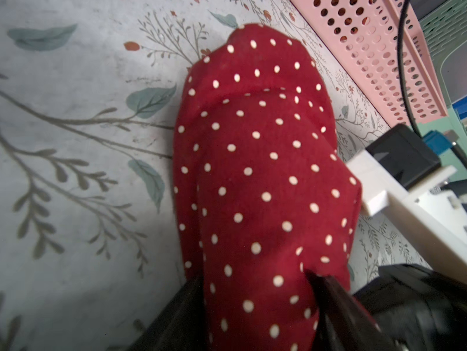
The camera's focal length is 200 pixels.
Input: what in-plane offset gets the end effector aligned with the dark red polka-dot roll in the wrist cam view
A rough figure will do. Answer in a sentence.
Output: Aligning the claw with the dark red polka-dot roll in the gripper frame takes 0 centimeters to the right and 5 centimeters up.
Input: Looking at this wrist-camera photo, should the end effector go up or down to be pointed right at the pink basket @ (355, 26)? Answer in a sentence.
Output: To face the pink basket head-on, the arm should shift in its camera frame up.
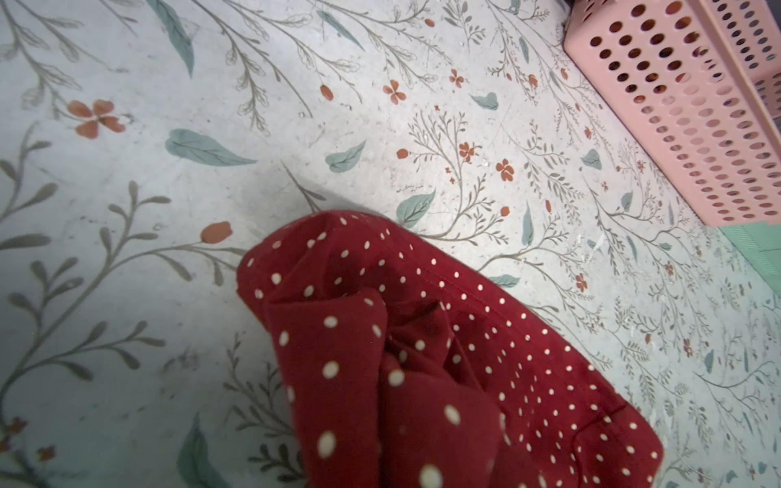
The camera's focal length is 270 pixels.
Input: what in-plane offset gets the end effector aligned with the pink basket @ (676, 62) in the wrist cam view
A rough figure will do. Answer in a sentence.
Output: Aligning the claw with the pink basket in the gripper frame takes 24 centimeters to the right and 11 centimeters up.
